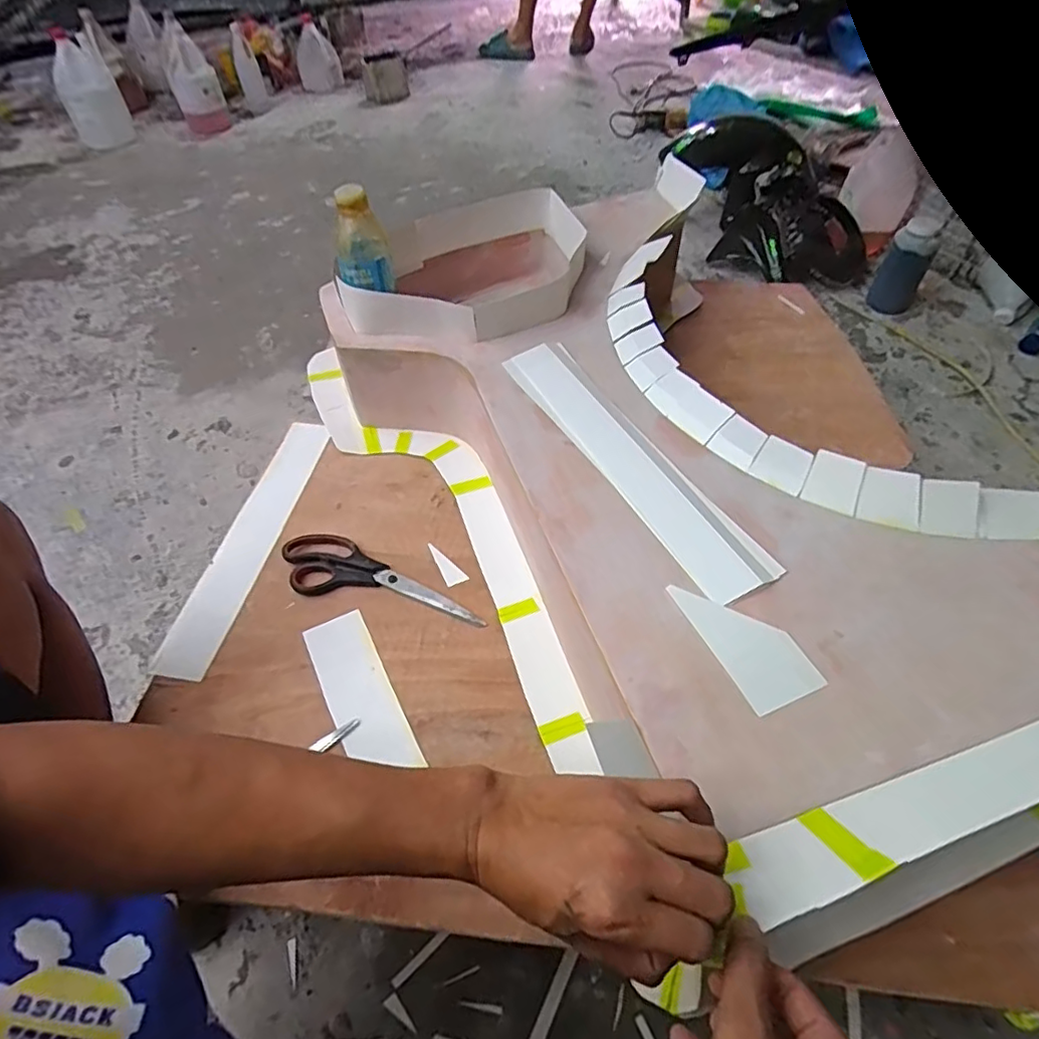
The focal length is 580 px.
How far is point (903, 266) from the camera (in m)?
1.282
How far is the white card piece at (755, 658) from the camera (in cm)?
43.5
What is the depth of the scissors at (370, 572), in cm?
62.8
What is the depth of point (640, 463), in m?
0.537
